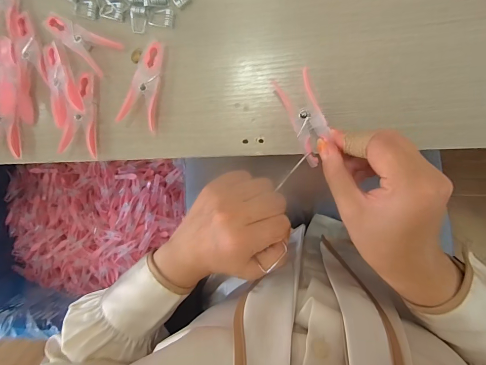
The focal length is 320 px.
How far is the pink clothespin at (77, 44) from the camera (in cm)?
29.0
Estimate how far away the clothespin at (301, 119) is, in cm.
25.8
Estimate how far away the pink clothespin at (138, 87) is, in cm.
28.7
